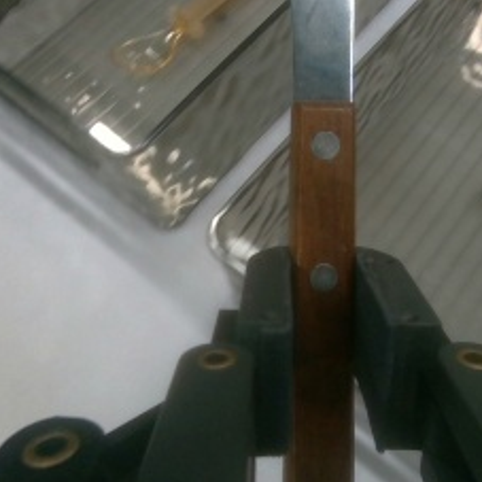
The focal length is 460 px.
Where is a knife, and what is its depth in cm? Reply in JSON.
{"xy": [321, 198], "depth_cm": 8.4}
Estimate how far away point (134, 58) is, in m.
0.278
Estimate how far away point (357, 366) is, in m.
0.084
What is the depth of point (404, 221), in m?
0.245
